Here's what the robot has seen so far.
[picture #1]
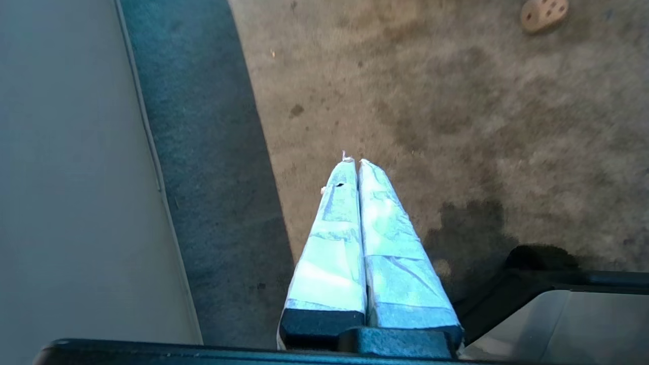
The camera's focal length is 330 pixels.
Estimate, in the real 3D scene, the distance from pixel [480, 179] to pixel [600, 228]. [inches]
~9.2 inches

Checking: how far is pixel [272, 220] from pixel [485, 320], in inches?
~14.9 inches

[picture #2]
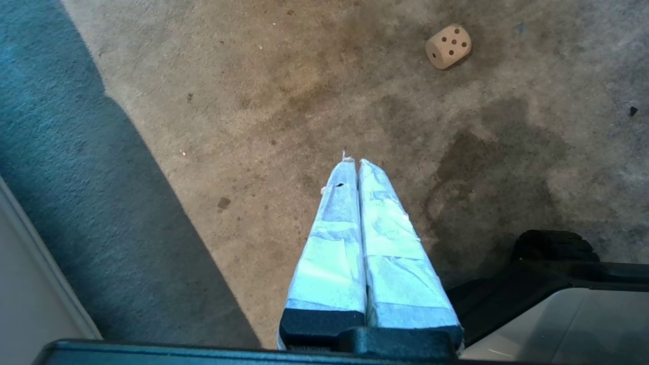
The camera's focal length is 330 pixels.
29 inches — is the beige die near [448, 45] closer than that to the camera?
yes

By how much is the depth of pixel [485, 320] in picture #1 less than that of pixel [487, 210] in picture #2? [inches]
7.4 inches

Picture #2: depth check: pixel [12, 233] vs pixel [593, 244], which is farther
pixel [593, 244]

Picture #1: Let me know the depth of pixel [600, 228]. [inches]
~23.4 inches

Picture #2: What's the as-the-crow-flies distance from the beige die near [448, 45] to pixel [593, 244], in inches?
~17.0 inches

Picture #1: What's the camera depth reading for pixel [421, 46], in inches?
~23.2 inches

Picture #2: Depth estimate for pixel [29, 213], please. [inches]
~23.5 inches

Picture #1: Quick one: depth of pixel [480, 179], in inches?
~23.5 inches

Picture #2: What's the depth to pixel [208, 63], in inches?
~21.6 inches

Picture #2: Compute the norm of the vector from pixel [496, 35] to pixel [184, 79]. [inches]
~20.5 inches

